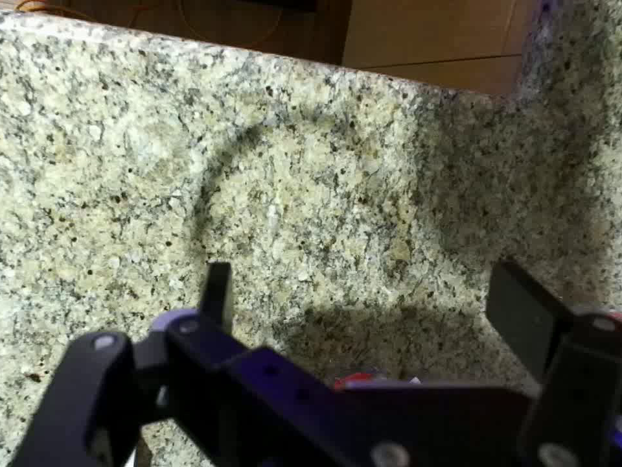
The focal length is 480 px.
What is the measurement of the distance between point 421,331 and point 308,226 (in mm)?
179

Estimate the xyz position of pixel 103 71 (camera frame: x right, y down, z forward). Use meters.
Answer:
(-0.163, -0.128, 0.363)

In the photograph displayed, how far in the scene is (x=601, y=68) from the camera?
0.47 m

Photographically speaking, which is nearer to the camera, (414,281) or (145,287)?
(145,287)

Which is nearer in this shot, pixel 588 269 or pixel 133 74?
pixel 133 74

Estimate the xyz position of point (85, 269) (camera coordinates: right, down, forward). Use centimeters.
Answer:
(-19.9, 3.2, 40.6)

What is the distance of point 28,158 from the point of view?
0.37m

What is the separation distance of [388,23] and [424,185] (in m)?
0.59

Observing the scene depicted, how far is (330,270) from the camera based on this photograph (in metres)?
0.47

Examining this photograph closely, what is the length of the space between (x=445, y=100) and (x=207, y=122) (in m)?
0.22

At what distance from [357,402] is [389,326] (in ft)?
1.41

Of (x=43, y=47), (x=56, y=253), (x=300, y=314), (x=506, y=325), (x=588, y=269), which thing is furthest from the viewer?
(x=588, y=269)

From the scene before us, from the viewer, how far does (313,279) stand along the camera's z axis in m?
0.47

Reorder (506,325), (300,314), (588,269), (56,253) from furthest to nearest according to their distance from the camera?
(588,269)
(300,314)
(56,253)
(506,325)

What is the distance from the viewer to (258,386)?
0.283 feet

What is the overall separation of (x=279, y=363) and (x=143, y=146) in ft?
1.11

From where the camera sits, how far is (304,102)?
0.41 meters

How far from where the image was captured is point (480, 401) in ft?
0.31

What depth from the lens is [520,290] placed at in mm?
147

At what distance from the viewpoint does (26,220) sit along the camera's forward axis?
1.249 feet

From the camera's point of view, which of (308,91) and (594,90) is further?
(594,90)

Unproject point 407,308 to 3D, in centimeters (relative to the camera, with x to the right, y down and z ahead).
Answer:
(10.0, 7.8, 50.5)

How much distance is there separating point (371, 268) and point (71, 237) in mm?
281
